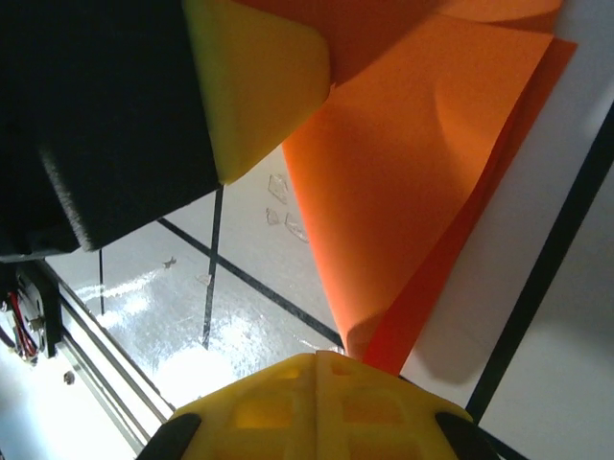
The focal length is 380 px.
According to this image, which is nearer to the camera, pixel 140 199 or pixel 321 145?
pixel 140 199

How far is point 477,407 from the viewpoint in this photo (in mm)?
90

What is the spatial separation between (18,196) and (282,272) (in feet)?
0.235

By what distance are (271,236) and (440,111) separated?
0.211 feet

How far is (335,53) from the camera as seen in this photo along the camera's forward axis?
9.1 centimetres

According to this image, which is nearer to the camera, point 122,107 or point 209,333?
point 122,107

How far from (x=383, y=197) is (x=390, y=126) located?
17mm

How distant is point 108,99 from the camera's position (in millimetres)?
66

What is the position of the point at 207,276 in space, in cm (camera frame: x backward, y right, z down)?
(-15.1, -4.0, 1.7)

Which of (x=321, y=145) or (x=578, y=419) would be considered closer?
(x=578, y=419)

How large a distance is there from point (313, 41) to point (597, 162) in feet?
0.200

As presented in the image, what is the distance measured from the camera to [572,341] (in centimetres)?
7.4

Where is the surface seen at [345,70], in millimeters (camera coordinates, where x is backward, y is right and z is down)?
(-91, 9, -39)

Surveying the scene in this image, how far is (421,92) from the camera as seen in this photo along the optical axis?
82 millimetres

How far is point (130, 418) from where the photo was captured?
9.47 inches

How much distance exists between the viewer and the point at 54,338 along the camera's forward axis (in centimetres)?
30.5

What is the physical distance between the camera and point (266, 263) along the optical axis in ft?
0.418
